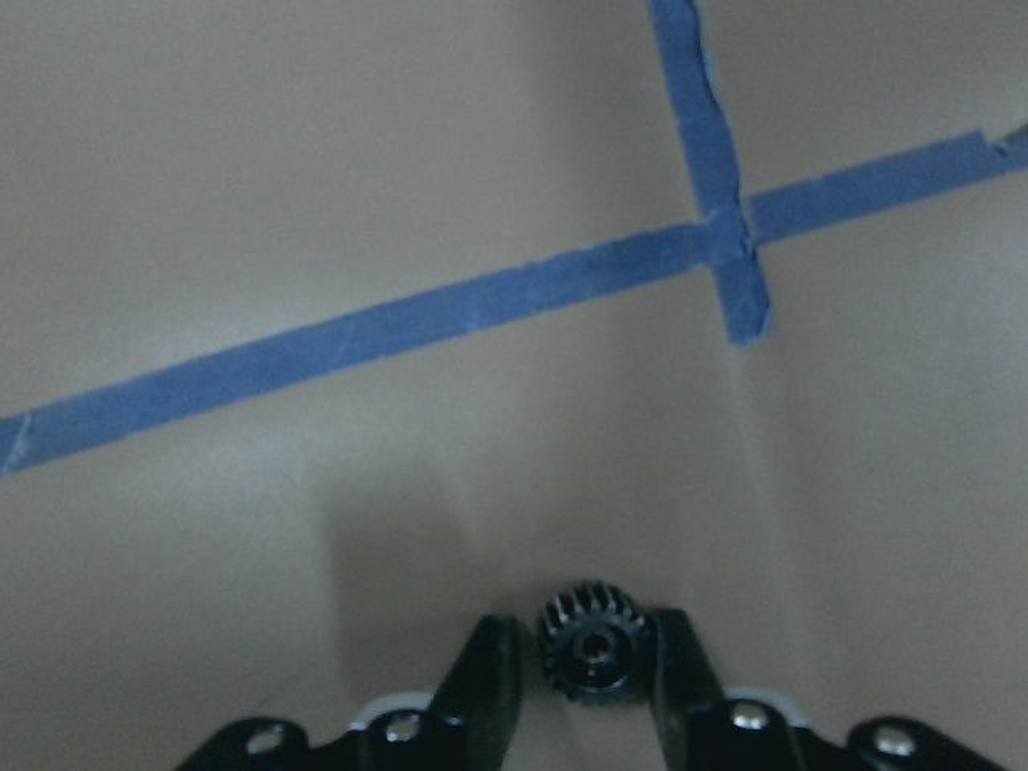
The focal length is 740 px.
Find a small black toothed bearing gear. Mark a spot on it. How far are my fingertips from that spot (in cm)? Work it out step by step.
Where the fingertips would meet: pixel (576, 655), depth: about 16.0 cm
Small black toothed bearing gear: pixel (595, 633), depth: about 14.6 cm
Forward = object depth - fingertip depth = 14.6 - 16.0 = -1.4 cm
Right of the fingertips: about 0.3 cm
Down from the fingertips: about -0.9 cm
Distance = sqrt(forward^2 + right^2 + down^2) = sqrt((-1.4)^2 + 0.3^2 + (-0.9)^2) = 1.7 cm
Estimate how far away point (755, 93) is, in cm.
14.3
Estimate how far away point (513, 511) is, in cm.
14.9
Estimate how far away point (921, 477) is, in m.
0.155
